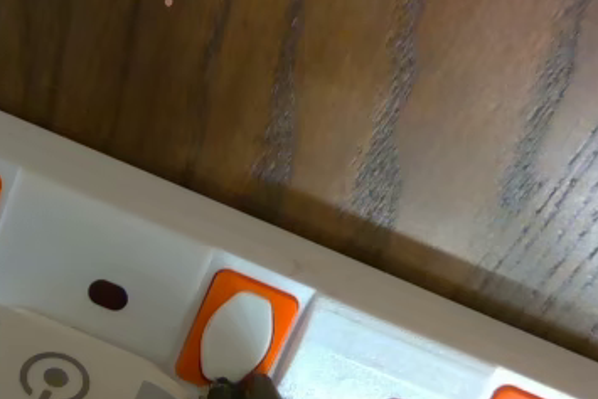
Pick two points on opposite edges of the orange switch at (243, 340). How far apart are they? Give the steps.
Real size ≈ 1.5 cm
Opposite edges: (196, 319), (278, 355)
Size in pixels = √((278 − 196)² + (355 − 319)²) = 90 px
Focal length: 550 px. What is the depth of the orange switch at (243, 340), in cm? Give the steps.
Distance from the camera = focal length × real size / size in pixels = 550 × 1.5 / 90 = 9.2 cm
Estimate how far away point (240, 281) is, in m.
0.092
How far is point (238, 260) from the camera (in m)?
0.092
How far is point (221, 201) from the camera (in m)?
0.106
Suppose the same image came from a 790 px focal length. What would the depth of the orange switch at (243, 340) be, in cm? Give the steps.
Distance from the camera = focal length × real size / size in pixels = 790 × 1.5 / 90 = 13.2 cm
